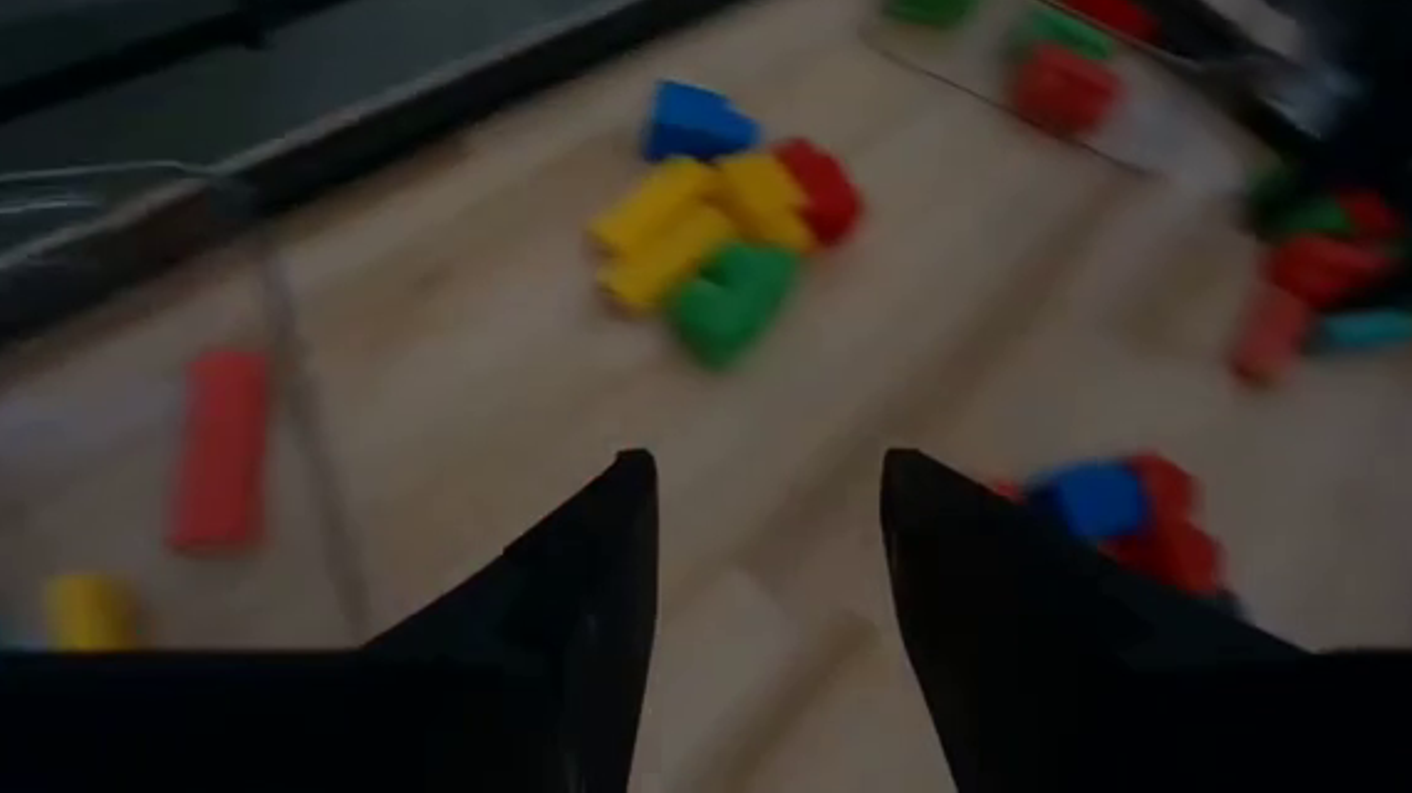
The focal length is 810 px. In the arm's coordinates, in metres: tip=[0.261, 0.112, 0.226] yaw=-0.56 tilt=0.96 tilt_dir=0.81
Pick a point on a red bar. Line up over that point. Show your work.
Red bar: at (221, 439)
Where the gripper would land: (566, 735)
Error right in the picture ≈ -0.142 m
Error up in the picture ≈ 0.094 m
Picture right, in the arm's axes = (cos(yaw), sin(yaw)) = (cos(-0.56), sin(-0.56)) = (0.847, -0.531)
Picture up, in the arm's axes = (-sin(yaw), cos(yaw)) = (0.531, 0.847)
Move = error right × picture right + error up × picture up = -0.142 × (0.847, -0.531) + 0.094 × (0.531, 0.847) = (-0.070, 0.155) m
New position = tip + move = (0.261, 0.112) + (-0.070, 0.155) = (0.191, 0.267) m
Distance to move = √((-0.070)² + 0.155²) = 0.170 m
Lined up to begin with (within 0.02 m)? 0.170 ≥ 0.02, so no
